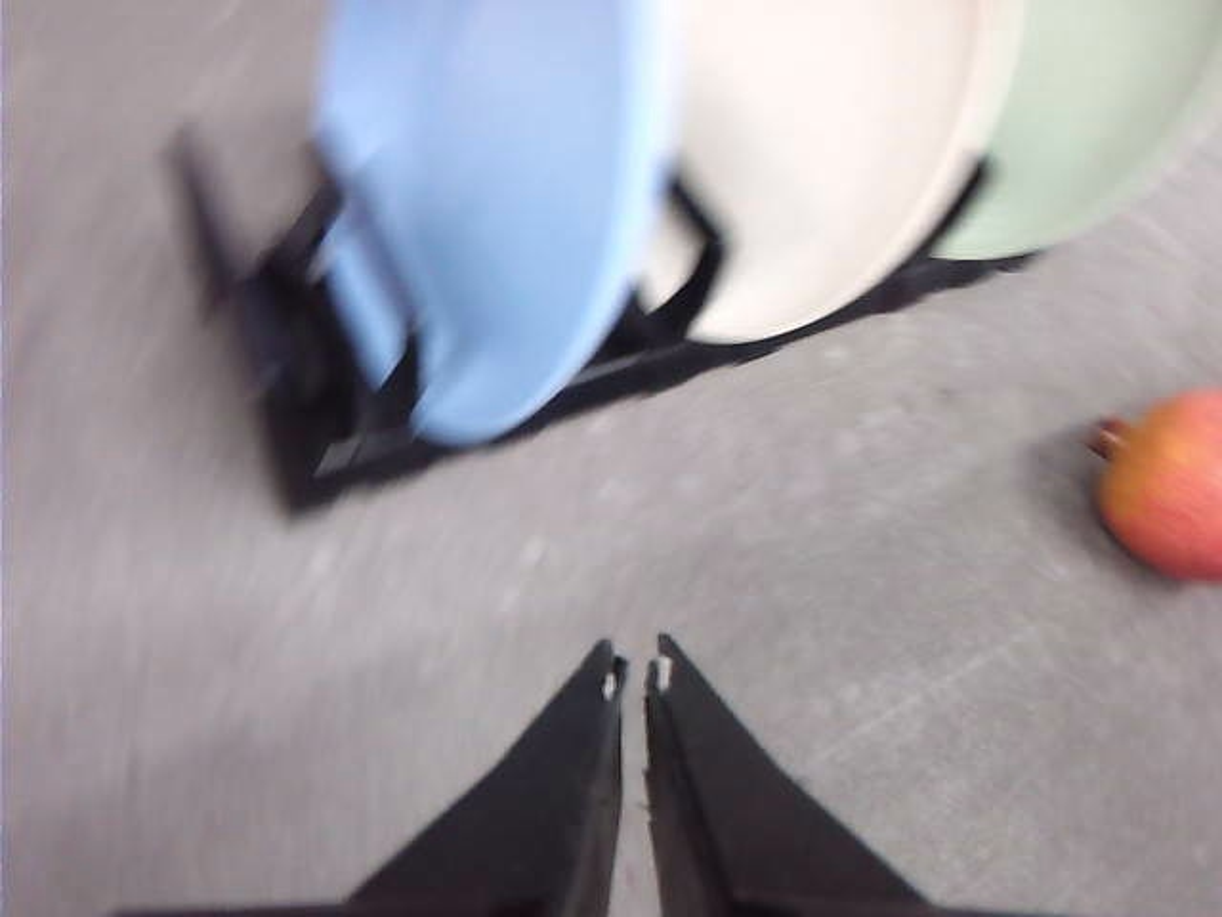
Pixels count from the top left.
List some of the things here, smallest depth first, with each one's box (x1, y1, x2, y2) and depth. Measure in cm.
blue plate: [317, 0, 670, 445], 32.3 cm
black dish rack: [172, 132, 1033, 512], 32.8 cm
red pomegranate: [1092, 390, 1222, 581], 34.8 cm
white plate: [682, 0, 1025, 344], 35.8 cm
light green plate: [936, 0, 1222, 260], 39.9 cm

